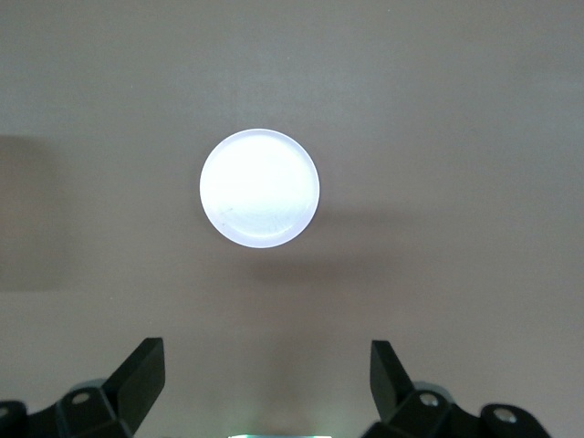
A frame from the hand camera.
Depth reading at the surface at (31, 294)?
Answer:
The surface at (31, 294) sits about 60.0 cm away.
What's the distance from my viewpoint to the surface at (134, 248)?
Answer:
Close to 58.3 cm.
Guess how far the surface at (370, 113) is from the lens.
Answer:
The surface at (370, 113) sits about 53.8 cm away.
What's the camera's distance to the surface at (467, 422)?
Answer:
Approximately 10.1 cm.
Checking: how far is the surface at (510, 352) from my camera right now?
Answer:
I'd say 61.9 cm.
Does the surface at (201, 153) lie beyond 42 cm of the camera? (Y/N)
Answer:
Y.
